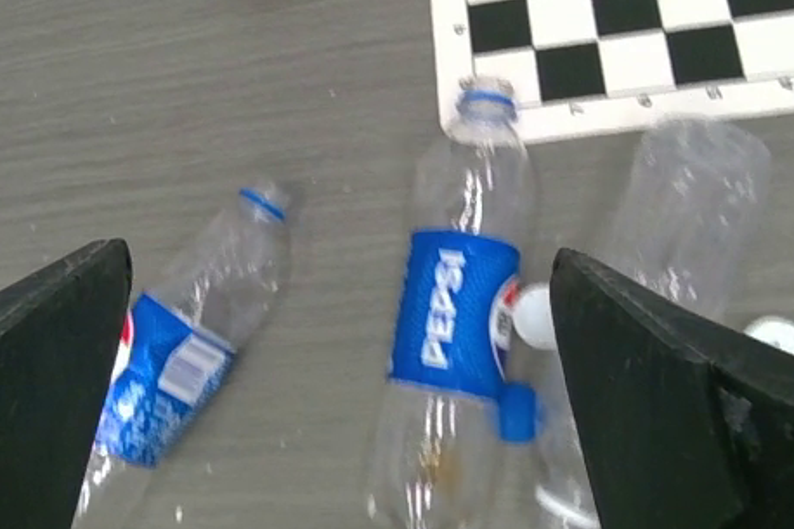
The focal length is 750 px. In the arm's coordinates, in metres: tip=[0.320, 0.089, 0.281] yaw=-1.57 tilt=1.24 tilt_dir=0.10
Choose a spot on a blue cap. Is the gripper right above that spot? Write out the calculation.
Blue cap: at (514, 413)
Where the gripper would land: (461, 369)
Gap right in the picture ≈ 0.020 m
Gap up in the picture ≈ -0.017 m
Picture right, in the arm's axes = (cos(yaw), sin(yaw)) = (cos(-1.57), sin(-1.57)) = (0.001, -1.000)
Picture up, in the arm's axes = (-sin(yaw), cos(yaw)) = (1.000, 0.001)
Move = gap right * picture right + gap up * picture up = 0.020 * (0.001, -1.000) + (-0.017) * (1.000, 0.001) = (-0.017, -0.020) m
Goal = tip + move = (0.320, 0.089) + (-0.017, -0.020) = (0.303, 0.069) m
Distance to move = sqrt((-0.017)^2 + (-0.020)^2) = 0.026 m
Lined up (within 0.02 m)? 0.026 >= 0.02, so no
